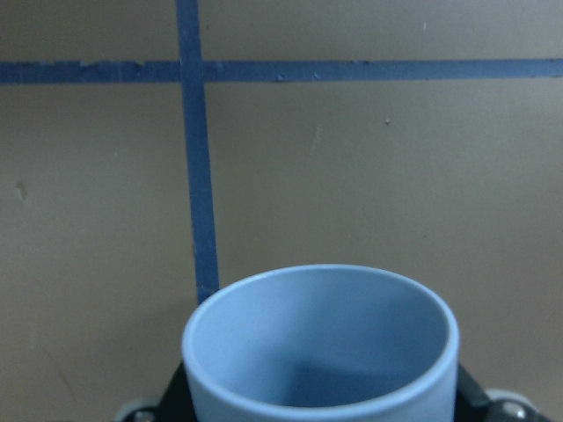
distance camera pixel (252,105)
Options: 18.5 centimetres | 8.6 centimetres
18.5 centimetres
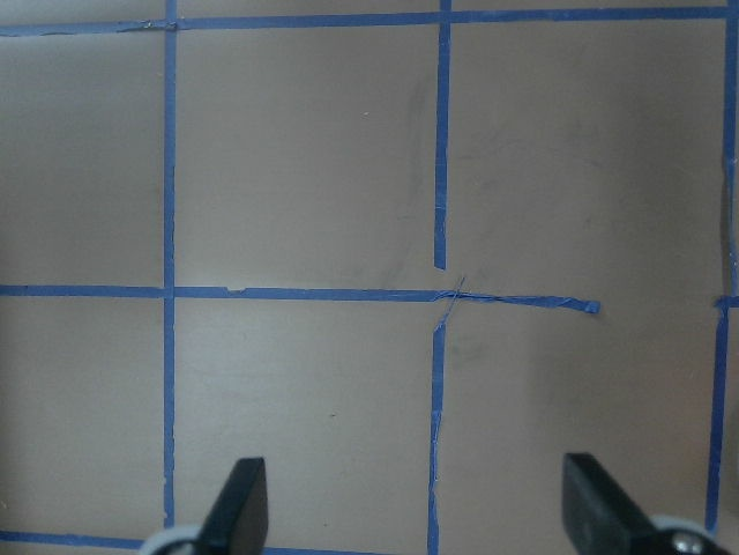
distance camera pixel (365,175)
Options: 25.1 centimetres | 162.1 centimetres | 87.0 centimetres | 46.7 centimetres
46.7 centimetres
